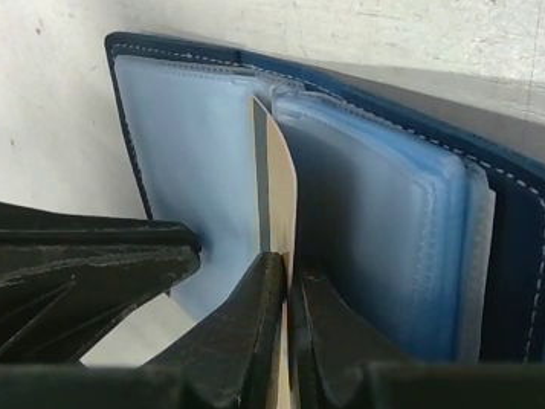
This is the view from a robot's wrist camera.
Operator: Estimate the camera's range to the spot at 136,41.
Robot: The depth is 18.5 centimetres.
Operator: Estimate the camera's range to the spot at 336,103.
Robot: The depth is 12.9 centimetres.
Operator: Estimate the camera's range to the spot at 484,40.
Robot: The depth is 10.5 centimetres.
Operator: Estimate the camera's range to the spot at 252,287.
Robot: The depth is 11.8 centimetres.
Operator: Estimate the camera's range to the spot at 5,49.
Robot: The depth is 28.9 centimetres.
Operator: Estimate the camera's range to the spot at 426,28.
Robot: The depth is 11.3 centimetres.
